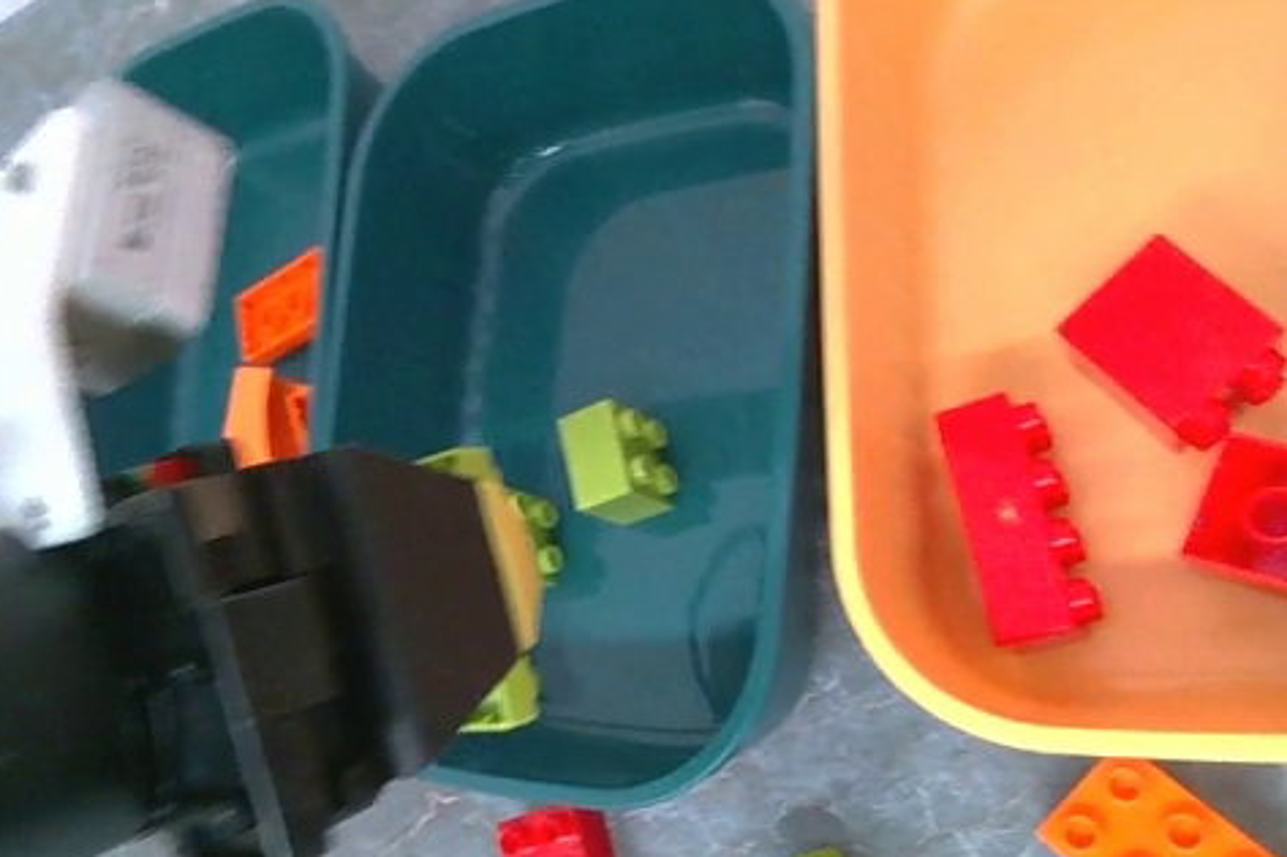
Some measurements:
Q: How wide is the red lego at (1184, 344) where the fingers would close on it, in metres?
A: 0.044 m.
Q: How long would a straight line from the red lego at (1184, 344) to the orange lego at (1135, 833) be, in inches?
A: 4.7 in.
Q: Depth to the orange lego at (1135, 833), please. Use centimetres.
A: 25.7 cm.
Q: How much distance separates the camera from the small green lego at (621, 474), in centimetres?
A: 32.8 cm.
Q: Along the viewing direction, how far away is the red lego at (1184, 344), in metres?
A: 0.249 m.
